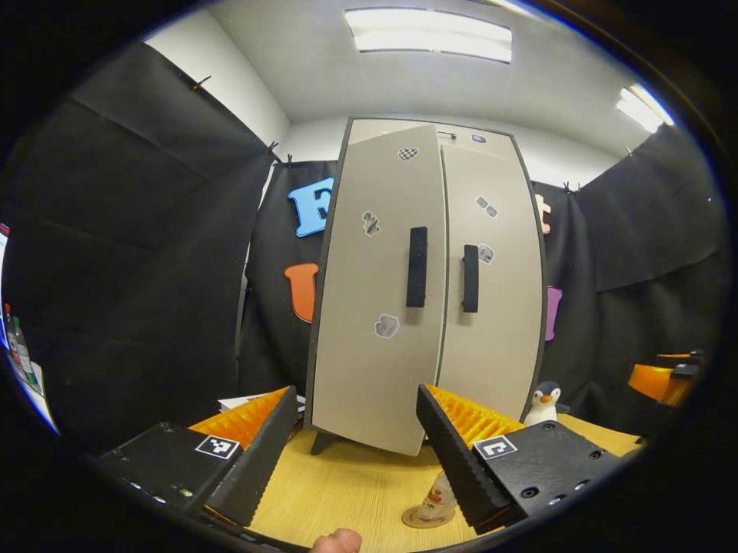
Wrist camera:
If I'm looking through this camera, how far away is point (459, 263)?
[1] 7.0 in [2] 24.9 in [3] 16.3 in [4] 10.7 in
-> [3]
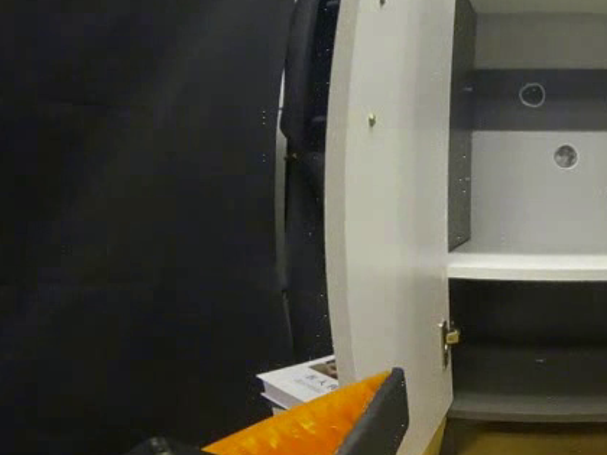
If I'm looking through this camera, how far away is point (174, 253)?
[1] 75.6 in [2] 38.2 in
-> [2]
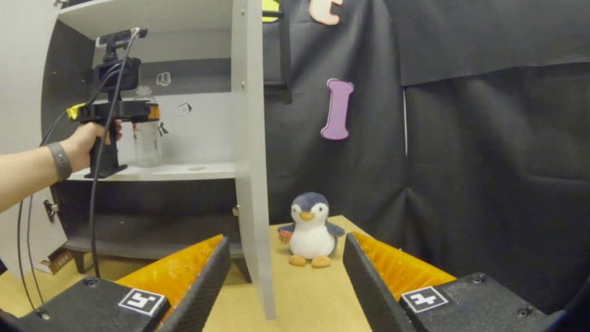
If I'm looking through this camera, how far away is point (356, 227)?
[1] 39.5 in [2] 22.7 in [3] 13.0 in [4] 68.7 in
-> [1]
